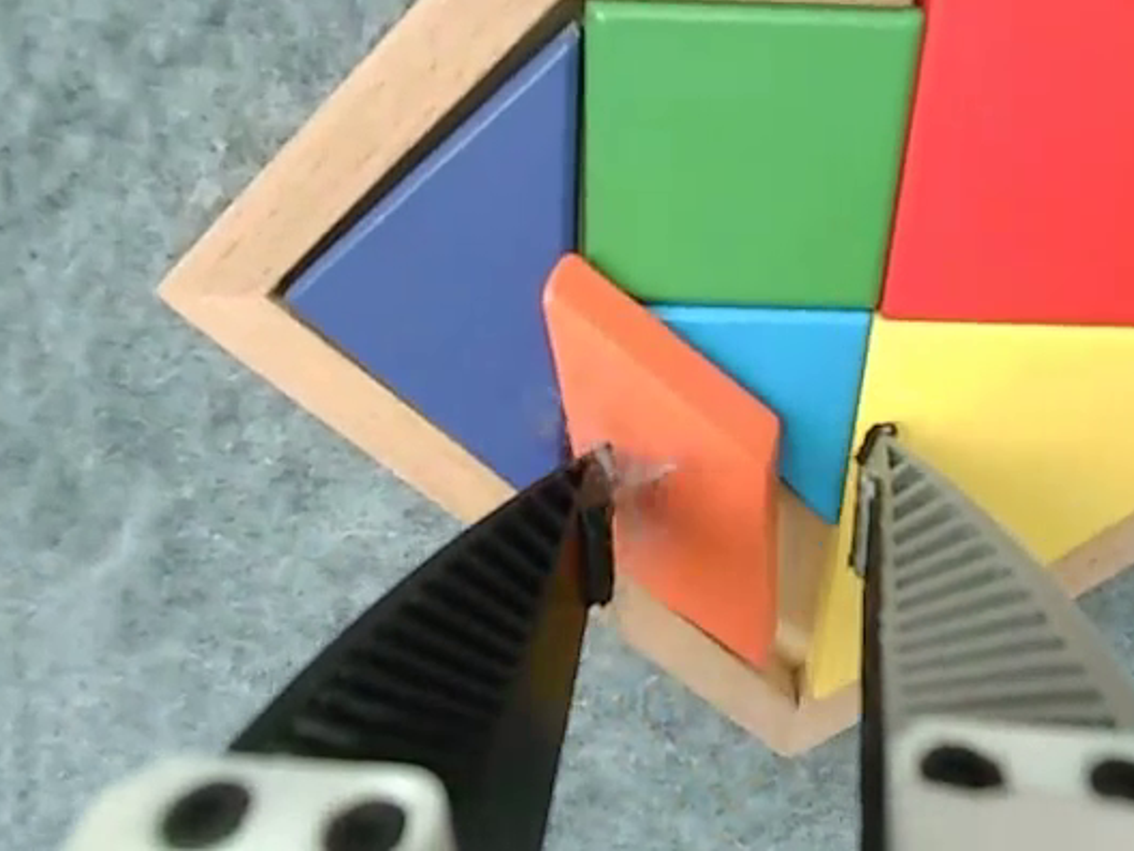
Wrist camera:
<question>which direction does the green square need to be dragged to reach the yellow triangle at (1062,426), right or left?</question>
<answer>Right.</answer>
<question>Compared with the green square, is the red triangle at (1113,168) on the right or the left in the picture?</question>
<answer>Right.</answer>
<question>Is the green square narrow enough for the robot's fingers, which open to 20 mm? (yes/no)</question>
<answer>No.</answer>
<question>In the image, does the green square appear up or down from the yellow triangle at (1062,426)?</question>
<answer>Up.</answer>
